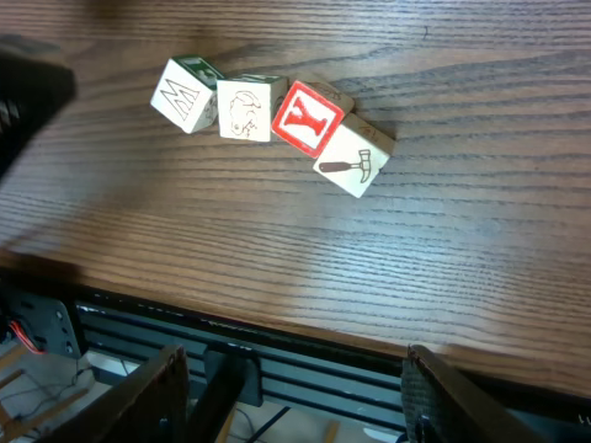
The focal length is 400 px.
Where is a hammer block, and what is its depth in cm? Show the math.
Position in the image: (358, 151)
Edge pixels: (336, 183), (373, 128)
Apparent size = √((373 − 336)² + (183 − 128)²) = 66 px
Real size ≈ 3.5 cm
Depth = focal length × real size ÷ apparent size = 400 × 3.5 ÷ 66 = 21.2 cm
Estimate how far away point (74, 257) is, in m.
0.351
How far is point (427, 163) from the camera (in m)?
0.223
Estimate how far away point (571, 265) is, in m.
0.222
